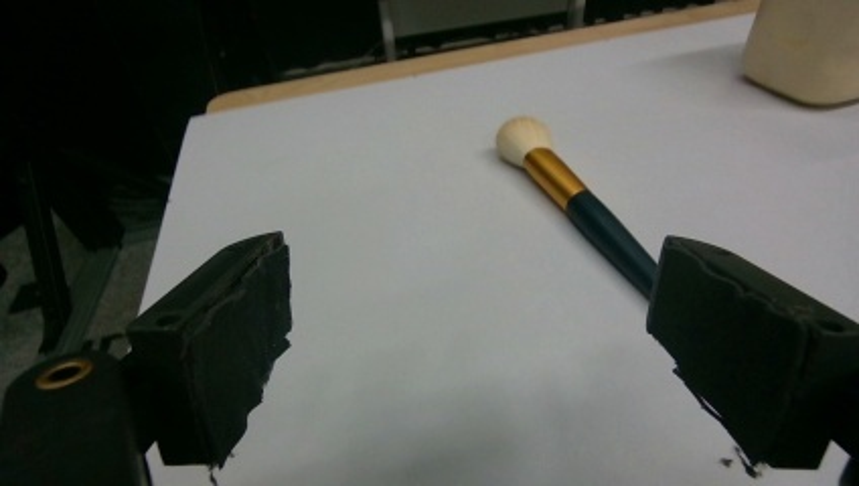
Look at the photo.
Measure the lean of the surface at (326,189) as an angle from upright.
90°
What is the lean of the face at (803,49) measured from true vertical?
3°
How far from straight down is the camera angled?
47°
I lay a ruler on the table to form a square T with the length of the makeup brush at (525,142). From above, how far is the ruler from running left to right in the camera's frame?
21°
